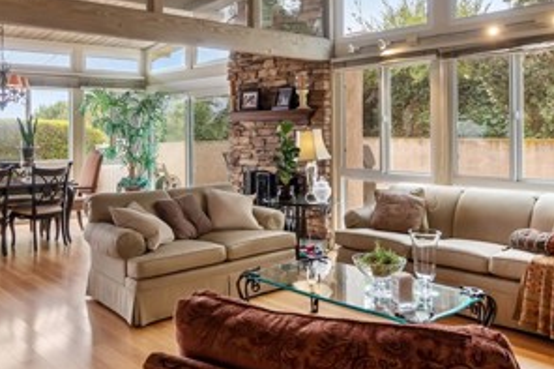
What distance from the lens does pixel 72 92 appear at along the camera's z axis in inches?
323

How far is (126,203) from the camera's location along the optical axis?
4.19 meters

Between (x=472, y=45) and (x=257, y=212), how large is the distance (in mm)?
2495

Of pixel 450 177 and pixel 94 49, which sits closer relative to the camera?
pixel 450 177

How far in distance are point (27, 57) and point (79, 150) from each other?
1.73m

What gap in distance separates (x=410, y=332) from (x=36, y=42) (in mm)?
7978

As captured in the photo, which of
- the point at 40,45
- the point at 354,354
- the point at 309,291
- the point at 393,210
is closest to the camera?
the point at 354,354

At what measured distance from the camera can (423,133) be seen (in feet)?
18.0

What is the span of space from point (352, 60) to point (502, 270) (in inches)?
113

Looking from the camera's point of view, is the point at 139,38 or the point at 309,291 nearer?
the point at 309,291

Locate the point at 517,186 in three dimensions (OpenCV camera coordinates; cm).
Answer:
(209, -1, 486)

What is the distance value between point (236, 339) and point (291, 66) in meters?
5.32

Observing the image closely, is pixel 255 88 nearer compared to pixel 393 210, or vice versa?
pixel 393 210

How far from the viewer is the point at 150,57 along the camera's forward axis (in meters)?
8.85

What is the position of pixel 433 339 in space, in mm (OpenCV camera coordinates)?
(320, 320, 1161)

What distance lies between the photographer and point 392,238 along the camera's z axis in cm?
442

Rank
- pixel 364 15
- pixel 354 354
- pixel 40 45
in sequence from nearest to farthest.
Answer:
pixel 354 354 < pixel 364 15 < pixel 40 45

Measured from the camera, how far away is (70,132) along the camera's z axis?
831 centimetres

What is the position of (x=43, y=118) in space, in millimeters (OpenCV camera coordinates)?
(-3735, -1055, 7960)

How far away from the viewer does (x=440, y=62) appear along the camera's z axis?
5161 mm

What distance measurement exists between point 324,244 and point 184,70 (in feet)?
12.3

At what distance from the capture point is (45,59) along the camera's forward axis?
7795 mm

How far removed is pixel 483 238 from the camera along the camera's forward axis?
4537 millimetres
